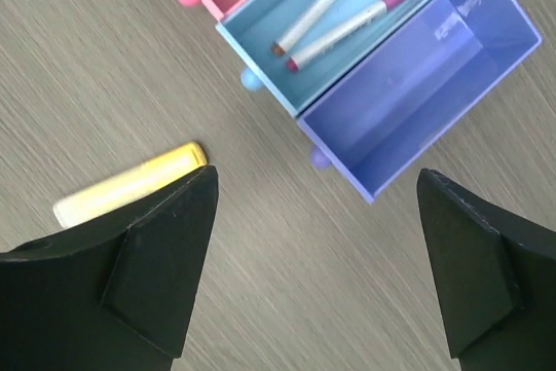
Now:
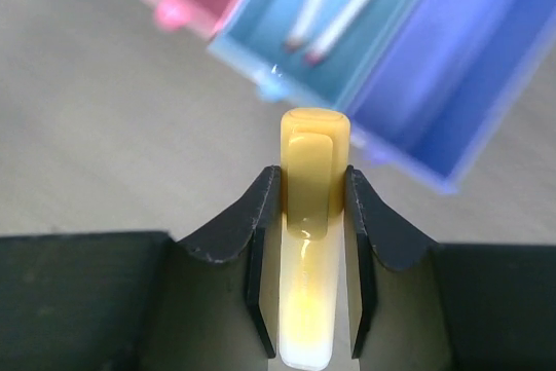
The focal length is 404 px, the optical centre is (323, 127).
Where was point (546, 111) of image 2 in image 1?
[470, 167]
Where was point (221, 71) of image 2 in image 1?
[209, 58]
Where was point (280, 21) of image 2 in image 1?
[272, 31]
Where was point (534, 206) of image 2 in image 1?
hidden
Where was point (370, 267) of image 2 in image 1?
on the gripper
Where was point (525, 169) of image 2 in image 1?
hidden
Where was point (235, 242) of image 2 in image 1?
on the gripper
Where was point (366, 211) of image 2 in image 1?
on the gripper
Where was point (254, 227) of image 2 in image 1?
on the gripper
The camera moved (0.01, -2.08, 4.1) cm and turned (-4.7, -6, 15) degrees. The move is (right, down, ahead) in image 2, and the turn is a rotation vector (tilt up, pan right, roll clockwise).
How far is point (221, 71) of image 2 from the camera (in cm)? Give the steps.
Same point in image 1: (209, 58)
Lens distortion: small
Without the rotation = (209, 58) rotated by (4.7, 6, -15) degrees = (234, 52)
Shift in y = 52 − 71 = -19 px
Pixels from centre = 52 − 127 = -75 px
Depth = (focal length × move down − pixels from centre × move ahead) / shift = (404 × (-2.08) − (-75) × 4.1) / (-19) = (-840.32 − (-307.5)) / (-19) = -532.82 / (-19) = 28.0 cm
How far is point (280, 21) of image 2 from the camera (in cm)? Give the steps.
Same point in image 1: (272, 31)
Lens distortion: small
Without the rotation = (272, 31) rotated by (4.7, 6, -15) degrees = (286, 8)
Shift in y = 8 − 21 = -13 px
Pixels from centre = 8 − 127 = -119 px
Depth = (focal length × move down − pixels from centre × move ahead) / shift = (404 × (-2.08) − (-119) × 4.1) / (-13) = (-840.32 − (-487.9)) / (-13) = -352.42 / (-13) = 27.1 cm
